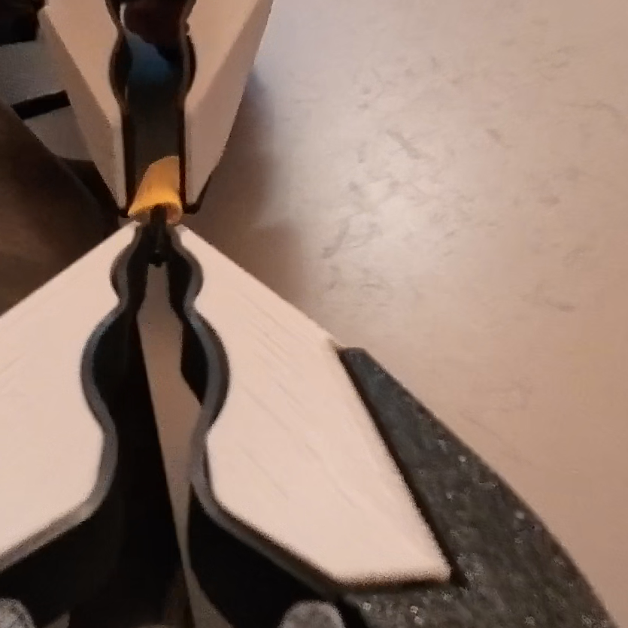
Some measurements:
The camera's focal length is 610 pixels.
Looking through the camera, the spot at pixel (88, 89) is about 15.9 cm away.
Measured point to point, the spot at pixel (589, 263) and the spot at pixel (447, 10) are 14.4 cm apart.
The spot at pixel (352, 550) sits 7.0 cm from the camera.
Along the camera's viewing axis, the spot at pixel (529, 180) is 22.8 cm out.
